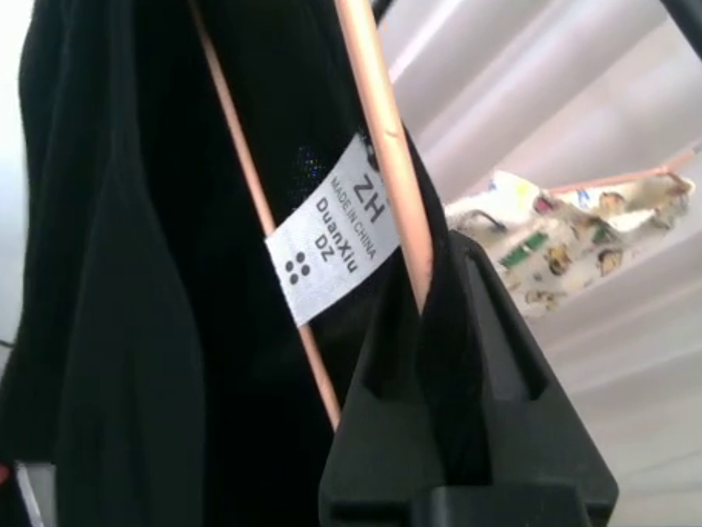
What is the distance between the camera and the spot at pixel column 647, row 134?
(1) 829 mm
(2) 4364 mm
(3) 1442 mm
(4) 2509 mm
1

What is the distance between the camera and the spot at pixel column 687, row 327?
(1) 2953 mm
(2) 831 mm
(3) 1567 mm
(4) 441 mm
2

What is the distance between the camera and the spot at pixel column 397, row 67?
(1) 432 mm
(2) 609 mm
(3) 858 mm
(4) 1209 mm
4

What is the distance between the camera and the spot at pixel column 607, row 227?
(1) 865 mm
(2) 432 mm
2

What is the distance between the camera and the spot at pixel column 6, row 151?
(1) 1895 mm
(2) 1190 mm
2

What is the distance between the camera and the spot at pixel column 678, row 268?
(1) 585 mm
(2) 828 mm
2

